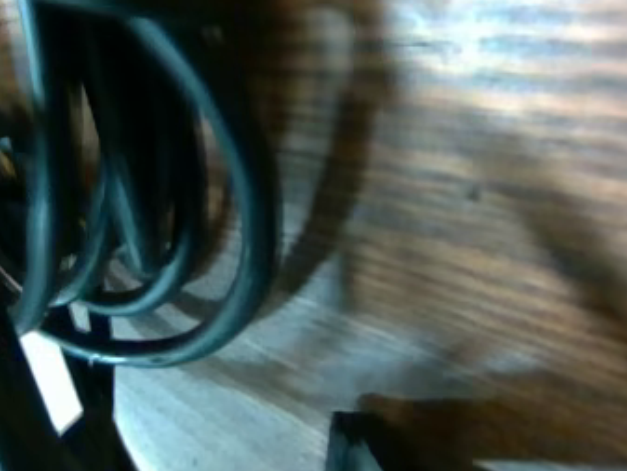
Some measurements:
spatial distance the surface at x=136, y=0 to the surface at x=108, y=62 (millimetres) ... 20
Distance (the surface at x=194, y=181, the surface at x=573, y=451) (millimetres) ... 63
greater camera distance (the surface at x=573, y=451, the surface at x=194, y=181) ... surface at x=194, y=181
Euclidean distance the surface at x=285, y=134 to the surface at x=408, y=254 (millimetres) ... 22
the surface at x=320, y=280 camera distance (millimetres) ... 89
the surface at x=108, y=62 camera distance (millimetres) ... 83
depth at the surface at x=408, y=254 (millimetres) ... 75
